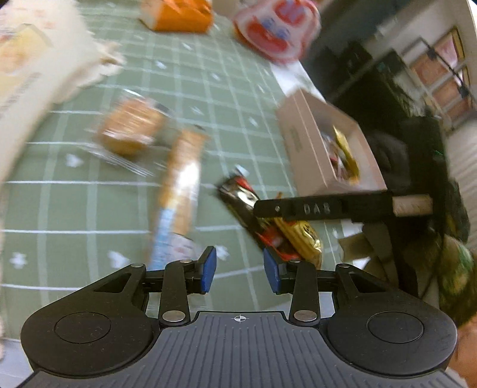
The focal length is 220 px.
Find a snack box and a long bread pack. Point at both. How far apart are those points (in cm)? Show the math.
Snack box: at (313, 149), depth ≈ 30.4 cm
Long bread pack: at (178, 191), depth ≈ 19.5 cm
Difference in the image plane ≈ 17.3 cm
Depth difference = 30.4 − 19.5 = 10.9 cm
Straight-line distance = √(difference in the image plane² + depth difference²) = √(17.3² + 10.9²) = 20.4 cm
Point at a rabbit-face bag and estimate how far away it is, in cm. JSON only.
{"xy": [274, 27], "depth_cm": 43.3}
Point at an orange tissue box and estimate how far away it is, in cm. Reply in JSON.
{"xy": [176, 15], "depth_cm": 32.3}
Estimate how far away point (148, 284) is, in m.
0.09
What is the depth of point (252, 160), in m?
0.30
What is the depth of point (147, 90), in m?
0.26
